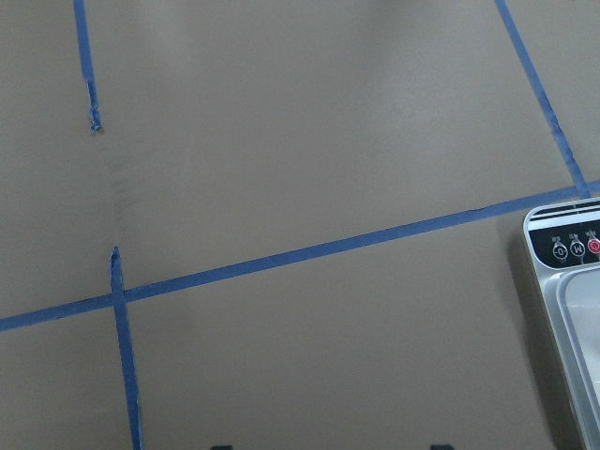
### For this image, determine the depth of the point at column 92, row 273.
35.3 cm

### Say the depth of the point at column 175, row 128.
38.6 cm

### Any idea how far the point at column 498, row 250 is from the point at column 526, row 205?
4.9 cm

### Find the distance between the point at column 526, row 205 and the camera.
37.4 cm

